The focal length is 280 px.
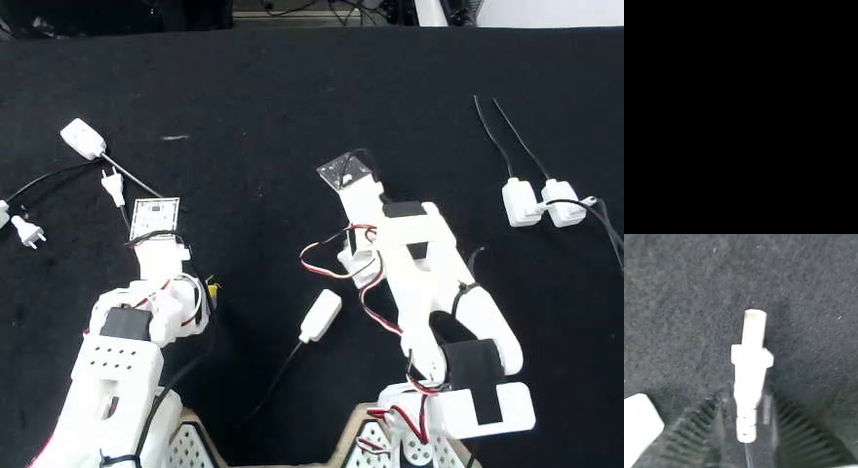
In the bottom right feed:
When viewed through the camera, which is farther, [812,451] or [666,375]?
[666,375]

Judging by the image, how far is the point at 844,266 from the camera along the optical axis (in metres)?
0.105

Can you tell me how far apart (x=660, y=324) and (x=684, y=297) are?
16 mm

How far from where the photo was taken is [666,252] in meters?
0.109

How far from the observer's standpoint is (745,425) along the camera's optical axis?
0.125m

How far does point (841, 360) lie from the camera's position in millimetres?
119

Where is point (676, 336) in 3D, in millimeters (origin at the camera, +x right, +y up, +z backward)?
(-27, 6, -121)

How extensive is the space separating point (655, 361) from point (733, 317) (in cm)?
4.0

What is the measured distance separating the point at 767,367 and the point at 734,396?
0.064 ft

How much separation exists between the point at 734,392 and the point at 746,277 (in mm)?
49

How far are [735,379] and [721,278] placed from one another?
43 mm

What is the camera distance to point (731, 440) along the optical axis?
5.46 inches

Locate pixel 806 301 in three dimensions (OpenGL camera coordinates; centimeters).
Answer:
(2.7, 2.0, -11.1)

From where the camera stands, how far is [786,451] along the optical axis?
0.089m

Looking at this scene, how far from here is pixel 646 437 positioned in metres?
0.133

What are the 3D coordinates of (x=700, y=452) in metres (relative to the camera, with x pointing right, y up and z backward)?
(-0.013, -0.032, -0.090)

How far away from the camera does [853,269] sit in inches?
4.14

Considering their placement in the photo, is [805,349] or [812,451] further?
[805,349]

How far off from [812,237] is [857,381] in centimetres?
6.5

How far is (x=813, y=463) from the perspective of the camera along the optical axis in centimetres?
8.3
